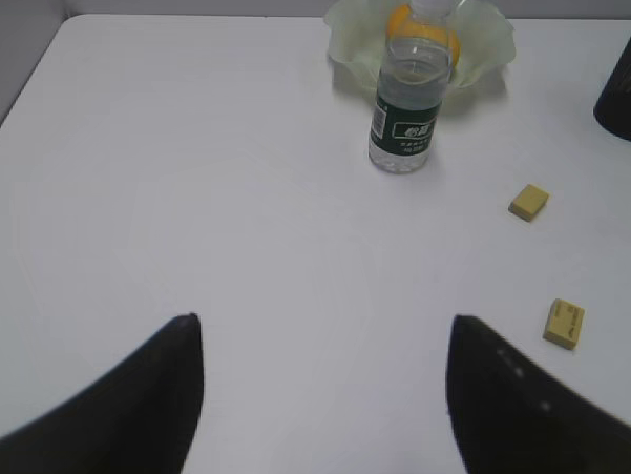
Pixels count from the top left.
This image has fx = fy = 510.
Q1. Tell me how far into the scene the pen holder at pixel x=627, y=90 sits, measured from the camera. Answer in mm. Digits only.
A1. 517

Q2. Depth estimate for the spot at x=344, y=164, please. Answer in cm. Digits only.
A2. 50.5

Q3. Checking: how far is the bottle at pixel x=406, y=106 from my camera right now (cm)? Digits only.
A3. 43.8

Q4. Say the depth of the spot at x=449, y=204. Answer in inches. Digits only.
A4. 18.7

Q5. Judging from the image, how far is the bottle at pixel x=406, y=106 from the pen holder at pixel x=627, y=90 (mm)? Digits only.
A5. 249

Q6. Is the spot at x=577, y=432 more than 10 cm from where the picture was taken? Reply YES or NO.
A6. NO

